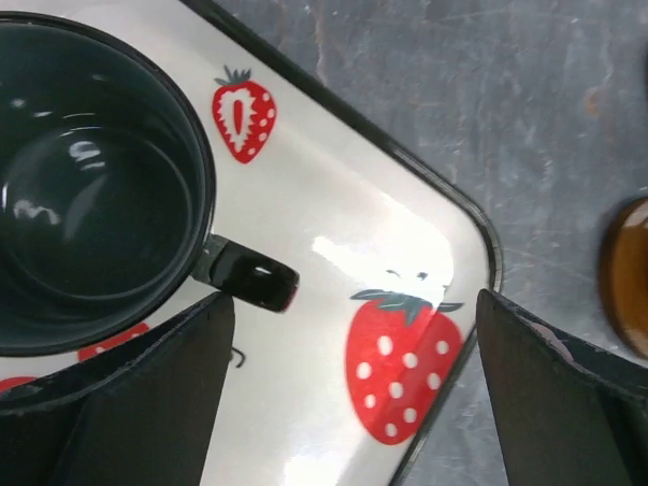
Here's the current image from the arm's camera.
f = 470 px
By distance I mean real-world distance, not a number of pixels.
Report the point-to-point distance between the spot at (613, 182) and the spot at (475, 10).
0.137 m
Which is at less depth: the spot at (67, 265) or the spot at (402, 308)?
the spot at (67, 265)
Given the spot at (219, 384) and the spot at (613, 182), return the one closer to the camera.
the spot at (219, 384)
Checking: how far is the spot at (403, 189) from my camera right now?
0.237 m
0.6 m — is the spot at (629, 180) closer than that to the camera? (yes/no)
yes
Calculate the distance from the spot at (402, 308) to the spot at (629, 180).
0.178 m
